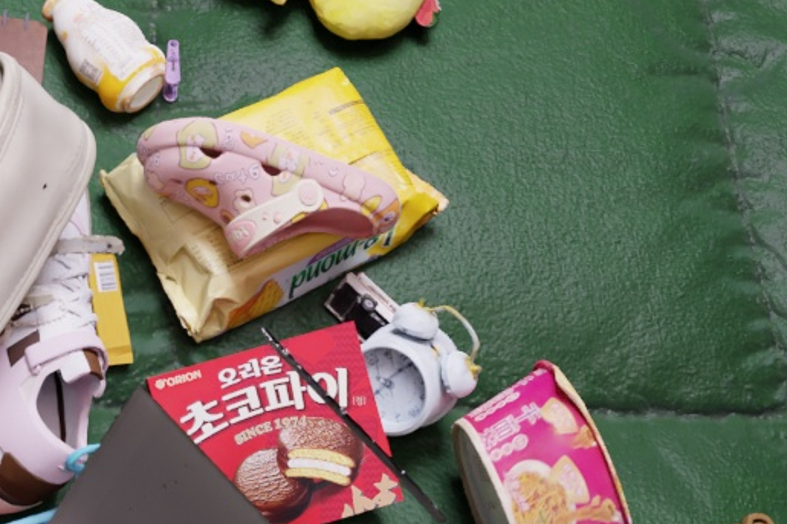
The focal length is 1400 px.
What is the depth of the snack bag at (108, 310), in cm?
106.5
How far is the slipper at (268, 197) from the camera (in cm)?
100.8
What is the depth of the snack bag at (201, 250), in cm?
110.2
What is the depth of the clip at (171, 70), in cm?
115.1
